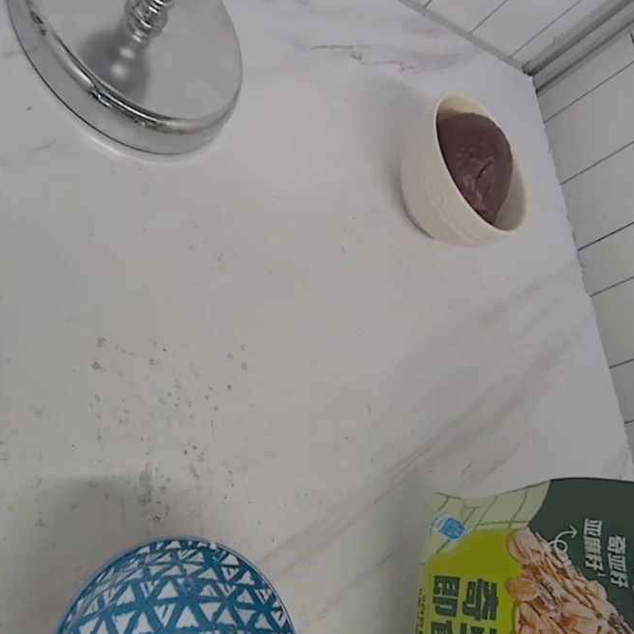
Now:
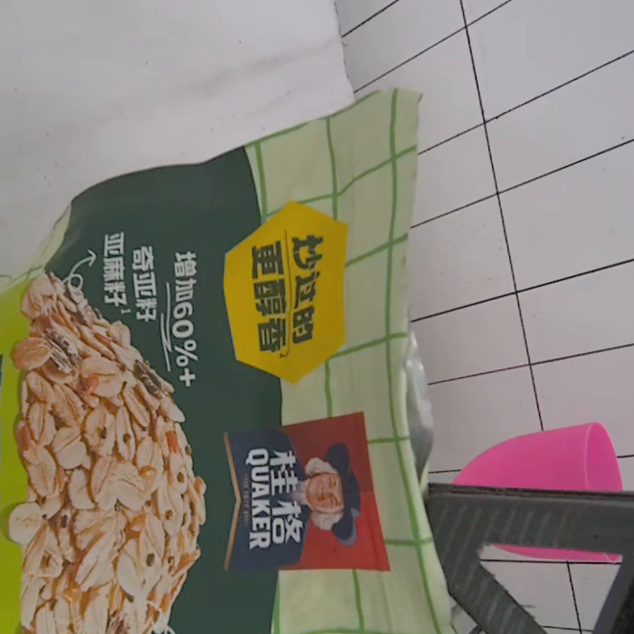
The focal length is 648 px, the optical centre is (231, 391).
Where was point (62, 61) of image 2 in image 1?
[402, 313]
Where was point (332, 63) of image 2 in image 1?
[573, 282]
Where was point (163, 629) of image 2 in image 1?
out of view
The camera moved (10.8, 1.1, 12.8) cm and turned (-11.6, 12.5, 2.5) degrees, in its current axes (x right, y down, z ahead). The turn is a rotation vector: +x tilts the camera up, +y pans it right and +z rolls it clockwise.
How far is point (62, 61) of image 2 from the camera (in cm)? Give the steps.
Match in image 1: (402, 313)
Lens distortion: small, but non-square pixels can throw off triangulation
Depth by eye ≈ 35.0 cm
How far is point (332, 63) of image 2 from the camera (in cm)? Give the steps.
Match in image 1: (573, 282)
Lens distortion: small, but non-square pixels can throw off triangulation
Depth by eye ≈ 55.9 cm
